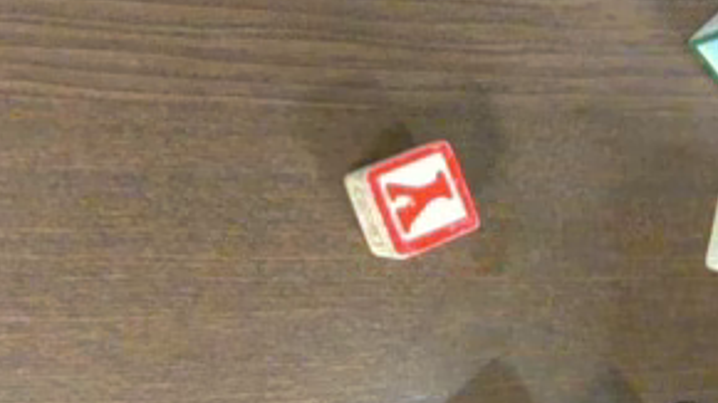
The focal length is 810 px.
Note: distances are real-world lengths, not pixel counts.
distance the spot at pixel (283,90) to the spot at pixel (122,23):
6.0 centimetres
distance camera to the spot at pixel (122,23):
26.9 centimetres
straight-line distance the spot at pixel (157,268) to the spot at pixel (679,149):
19.7 centimetres
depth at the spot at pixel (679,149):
31.3 centimetres
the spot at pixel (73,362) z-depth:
26.1 centimetres
